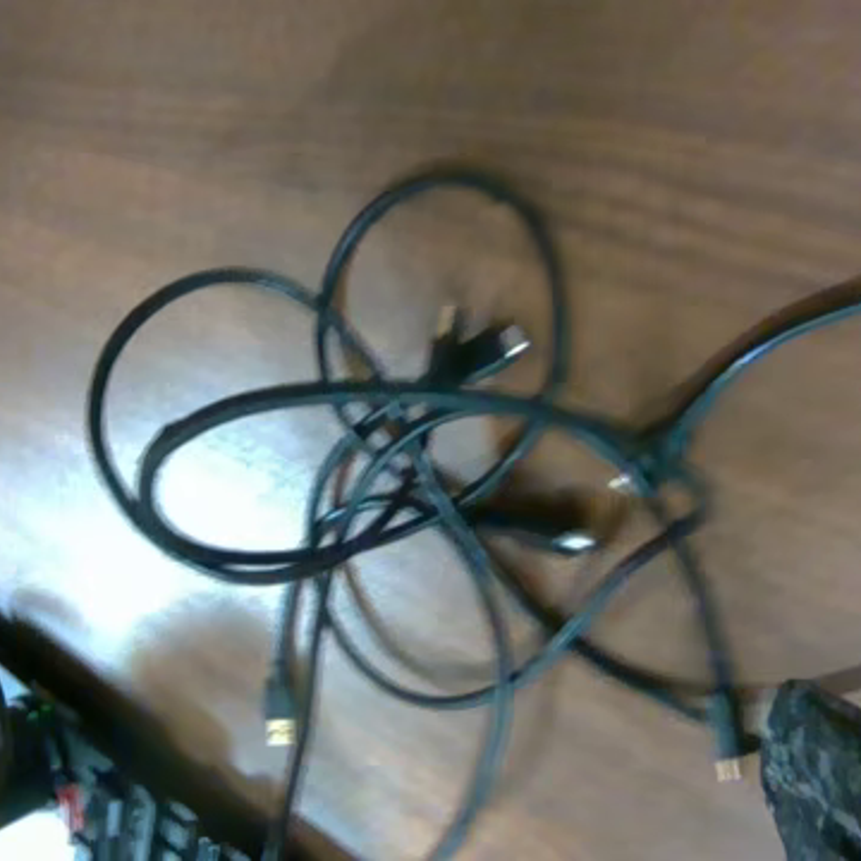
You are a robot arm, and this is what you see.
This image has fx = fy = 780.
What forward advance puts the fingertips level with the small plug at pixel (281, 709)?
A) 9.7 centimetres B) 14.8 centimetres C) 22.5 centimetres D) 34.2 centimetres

C)

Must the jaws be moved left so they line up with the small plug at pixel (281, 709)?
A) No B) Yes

B)

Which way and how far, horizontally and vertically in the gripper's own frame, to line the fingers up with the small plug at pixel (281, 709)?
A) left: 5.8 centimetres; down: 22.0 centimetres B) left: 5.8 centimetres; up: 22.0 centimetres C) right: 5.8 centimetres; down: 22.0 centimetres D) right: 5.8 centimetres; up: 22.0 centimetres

A)

